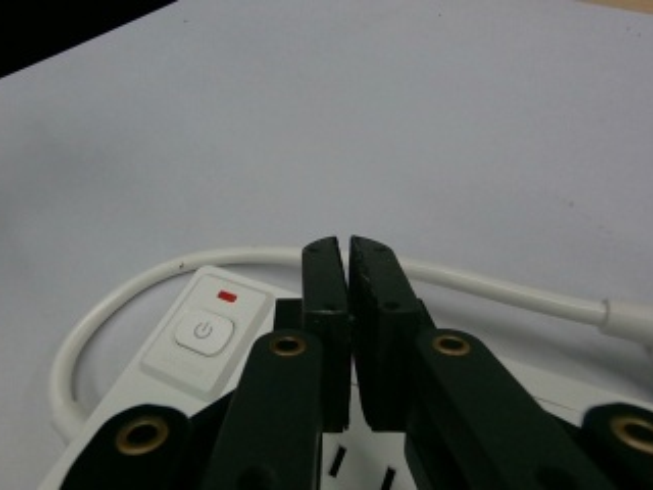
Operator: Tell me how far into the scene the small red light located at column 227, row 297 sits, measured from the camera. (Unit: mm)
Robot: 141 mm
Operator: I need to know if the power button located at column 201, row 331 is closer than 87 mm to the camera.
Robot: no
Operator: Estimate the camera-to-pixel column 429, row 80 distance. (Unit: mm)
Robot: 259 mm
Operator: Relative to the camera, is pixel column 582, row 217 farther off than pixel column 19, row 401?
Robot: yes
